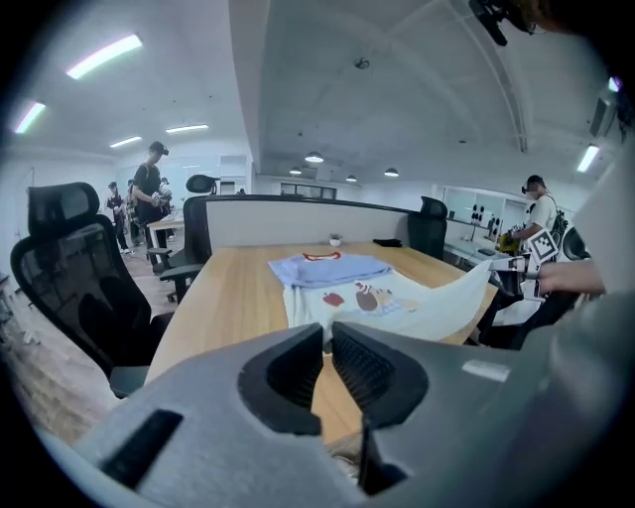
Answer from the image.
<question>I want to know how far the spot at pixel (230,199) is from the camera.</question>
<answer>Roughly 0.651 metres.</answer>
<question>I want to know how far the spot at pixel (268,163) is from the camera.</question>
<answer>Roughly 5.460 metres.</answer>
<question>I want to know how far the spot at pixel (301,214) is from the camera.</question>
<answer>Roughly 0.814 metres.</answer>
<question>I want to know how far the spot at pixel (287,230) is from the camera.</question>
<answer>Roughly 0.817 metres.</answer>
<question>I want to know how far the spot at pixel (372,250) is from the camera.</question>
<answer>Roughly 0.858 metres.</answer>
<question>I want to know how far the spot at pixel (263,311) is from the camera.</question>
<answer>Roughly 0.335 metres.</answer>
